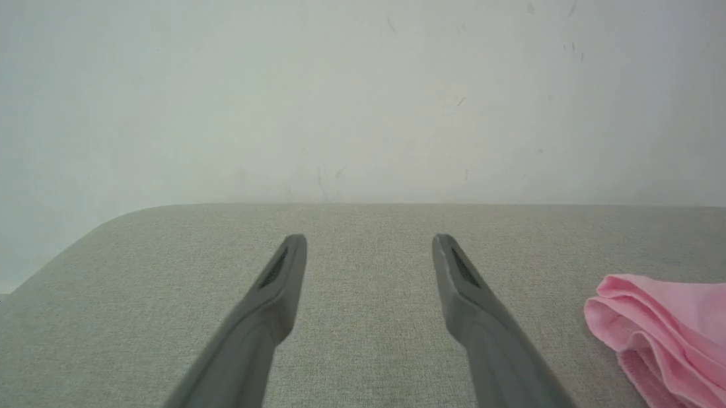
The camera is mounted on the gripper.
what depth is the surface at (486, 228) at
38.3cm

camera to the surface at (371, 127) distance pls
55.2cm

camera-to-surface at (522, 294) minus camera-to-surface at (353, 364)?
5.1cm

Please determine how far apart the surface at (643, 31) and the surface at (371, 127) are.
44.7cm

